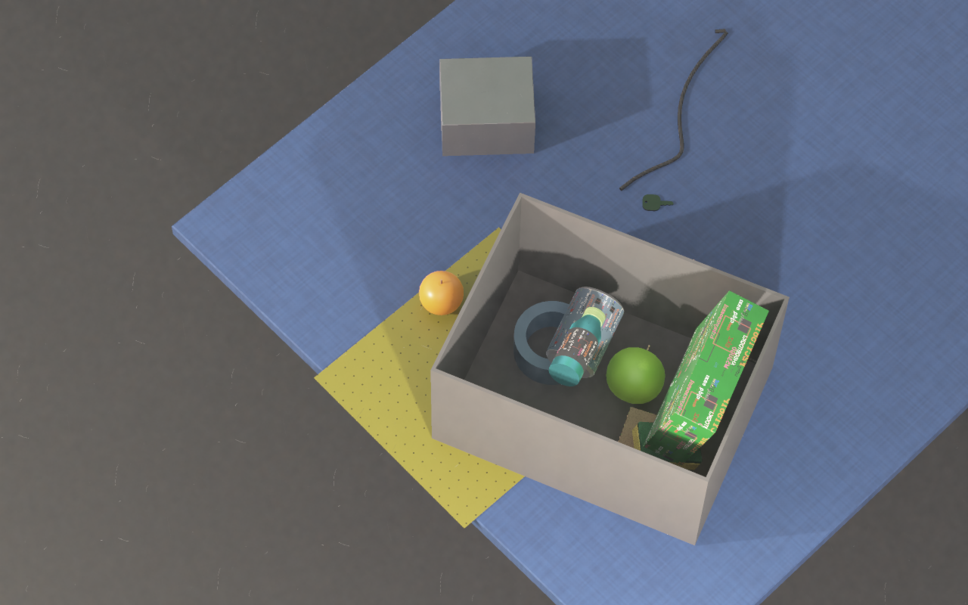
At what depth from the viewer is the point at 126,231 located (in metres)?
4.744

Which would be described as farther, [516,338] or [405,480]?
[405,480]

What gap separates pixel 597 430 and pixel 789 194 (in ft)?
1.594

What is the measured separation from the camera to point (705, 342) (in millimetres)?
3593

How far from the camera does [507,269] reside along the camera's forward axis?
3.843 metres

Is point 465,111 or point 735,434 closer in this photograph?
point 735,434

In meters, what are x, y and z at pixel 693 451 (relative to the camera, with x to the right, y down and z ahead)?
(0.282, 0.201, 3.643)

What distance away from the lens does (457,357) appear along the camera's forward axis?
3.733 metres

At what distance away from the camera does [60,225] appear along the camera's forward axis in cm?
474.8

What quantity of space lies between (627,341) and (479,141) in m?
0.379

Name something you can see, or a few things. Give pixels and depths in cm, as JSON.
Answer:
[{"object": "key", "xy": [653, 203], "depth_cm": 398.7}]

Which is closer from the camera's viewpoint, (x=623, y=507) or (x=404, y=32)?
(x=623, y=507)

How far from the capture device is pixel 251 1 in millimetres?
4969

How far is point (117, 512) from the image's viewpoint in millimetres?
4498

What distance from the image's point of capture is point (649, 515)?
12.194 feet

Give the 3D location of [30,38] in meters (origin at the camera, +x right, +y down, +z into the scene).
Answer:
(-0.828, -0.483, 4.927)

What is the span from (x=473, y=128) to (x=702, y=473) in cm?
61.4

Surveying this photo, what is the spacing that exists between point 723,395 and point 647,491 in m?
0.182
